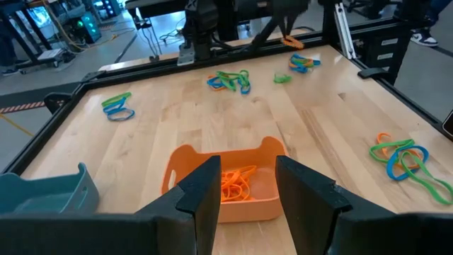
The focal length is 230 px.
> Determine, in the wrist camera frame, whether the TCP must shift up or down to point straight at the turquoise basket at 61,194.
down
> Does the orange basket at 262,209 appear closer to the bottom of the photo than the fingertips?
yep
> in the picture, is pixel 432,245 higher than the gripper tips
nope
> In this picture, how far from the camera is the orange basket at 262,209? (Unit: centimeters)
25.3
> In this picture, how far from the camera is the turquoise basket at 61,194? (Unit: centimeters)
35.9
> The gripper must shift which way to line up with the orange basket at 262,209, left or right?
right
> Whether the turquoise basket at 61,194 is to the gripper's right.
nope
